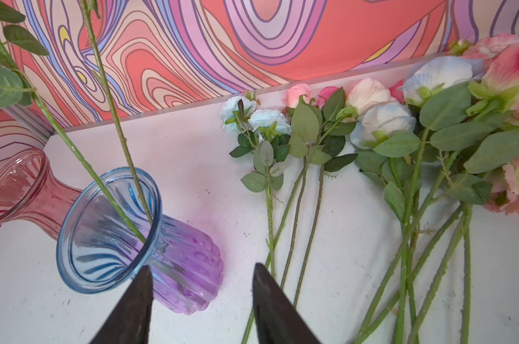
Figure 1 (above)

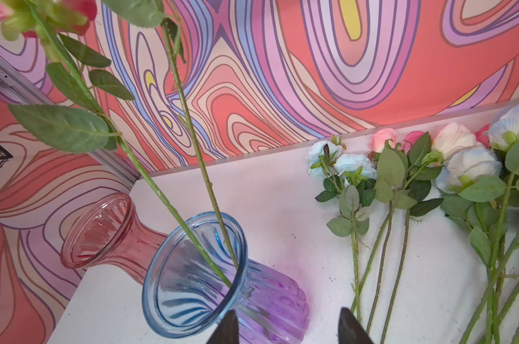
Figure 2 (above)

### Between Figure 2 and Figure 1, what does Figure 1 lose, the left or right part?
Left.

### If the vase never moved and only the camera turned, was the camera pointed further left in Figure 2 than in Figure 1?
Yes.

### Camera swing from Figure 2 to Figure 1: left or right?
Right.

